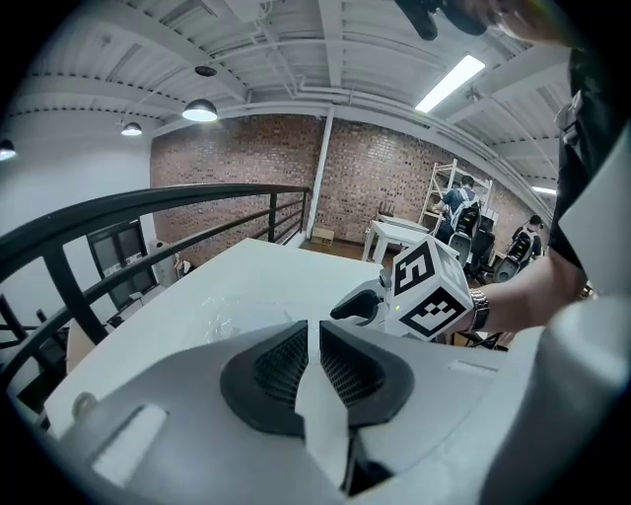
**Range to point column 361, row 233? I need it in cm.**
Point column 361, row 233 sits about 301.6 cm away.

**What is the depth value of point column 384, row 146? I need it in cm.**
I'd say 233.3 cm.

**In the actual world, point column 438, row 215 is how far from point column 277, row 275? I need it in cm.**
About 307.4 cm.

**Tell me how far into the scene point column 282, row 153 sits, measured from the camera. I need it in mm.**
It's about 2710 mm away.

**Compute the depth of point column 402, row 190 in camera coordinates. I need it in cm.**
The depth is 255.1 cm.

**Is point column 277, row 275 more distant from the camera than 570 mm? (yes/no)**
No.

